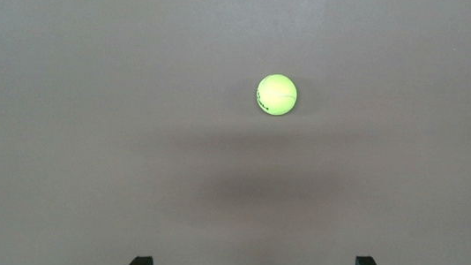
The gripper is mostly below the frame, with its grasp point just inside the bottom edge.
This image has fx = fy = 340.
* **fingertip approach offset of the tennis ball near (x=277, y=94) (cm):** 38
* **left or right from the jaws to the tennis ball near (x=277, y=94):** right
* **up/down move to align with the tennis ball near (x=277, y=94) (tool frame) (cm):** up by 9
